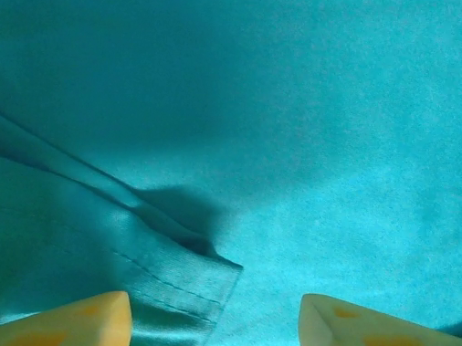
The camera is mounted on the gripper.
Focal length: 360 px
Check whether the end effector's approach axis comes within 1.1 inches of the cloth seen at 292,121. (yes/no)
No.
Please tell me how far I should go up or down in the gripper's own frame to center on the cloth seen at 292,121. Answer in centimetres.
Up 4.0 centimetres.
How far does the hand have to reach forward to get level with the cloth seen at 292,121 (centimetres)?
Approx. 3.5 centimetres.
